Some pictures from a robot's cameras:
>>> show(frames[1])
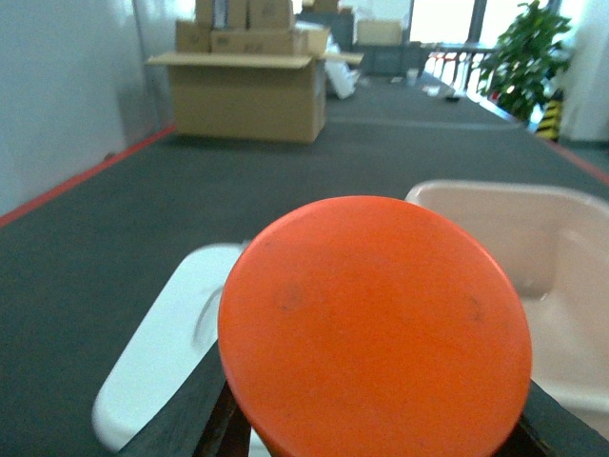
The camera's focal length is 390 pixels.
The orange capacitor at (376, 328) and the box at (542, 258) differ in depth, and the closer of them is the orange capacitor.
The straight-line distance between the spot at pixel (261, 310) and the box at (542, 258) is 0.53 m.
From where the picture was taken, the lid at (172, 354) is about 0.43 m away.
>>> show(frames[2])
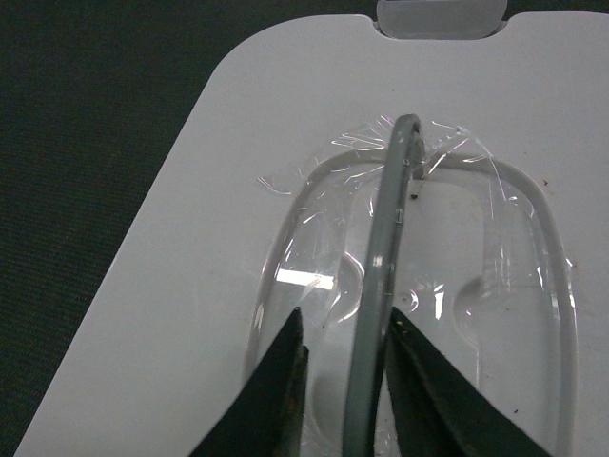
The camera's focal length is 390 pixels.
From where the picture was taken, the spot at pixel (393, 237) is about 0.09 m away.
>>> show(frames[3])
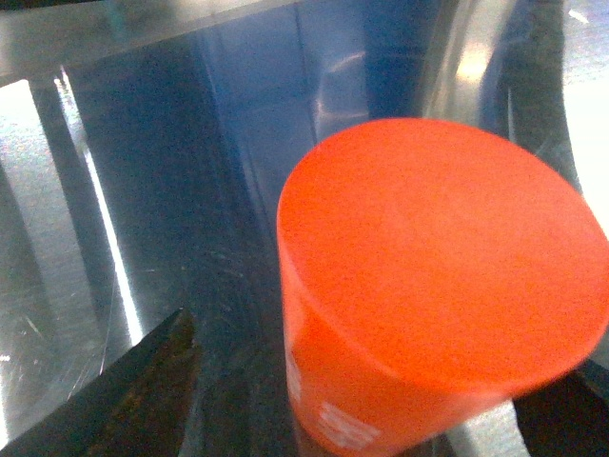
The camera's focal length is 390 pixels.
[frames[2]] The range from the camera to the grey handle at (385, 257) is 0.08 m.
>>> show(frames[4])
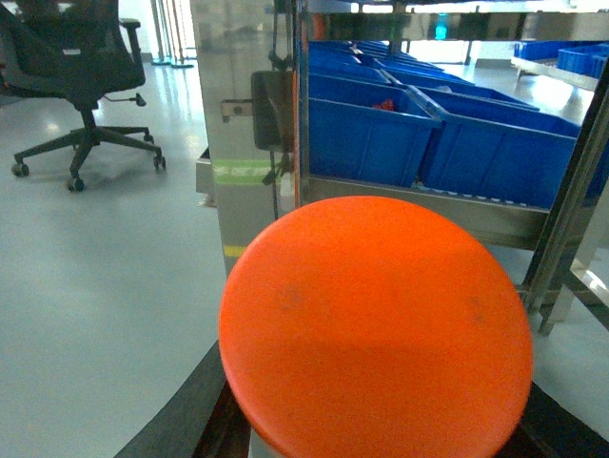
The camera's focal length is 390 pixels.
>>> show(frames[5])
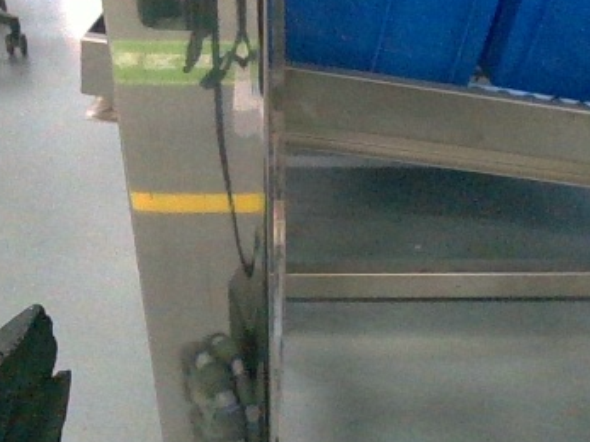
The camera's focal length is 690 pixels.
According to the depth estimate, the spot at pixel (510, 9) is 0.83 m from the camera.
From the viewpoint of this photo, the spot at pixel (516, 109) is 0.83 m away.
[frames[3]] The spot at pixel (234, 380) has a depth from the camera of 0.13 m.
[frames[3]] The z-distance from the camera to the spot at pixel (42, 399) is 0.13 m.
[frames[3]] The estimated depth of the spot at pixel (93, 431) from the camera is 0.06 m.
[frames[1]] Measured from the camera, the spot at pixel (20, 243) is 0.65 m away.
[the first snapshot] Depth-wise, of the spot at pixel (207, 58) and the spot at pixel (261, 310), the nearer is the spot at pixel (261, 310).
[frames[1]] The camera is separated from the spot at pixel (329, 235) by 0.07 m.
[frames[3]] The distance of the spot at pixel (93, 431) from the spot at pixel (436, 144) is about 0.07 m.
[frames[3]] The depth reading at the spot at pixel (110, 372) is 0.07 m.
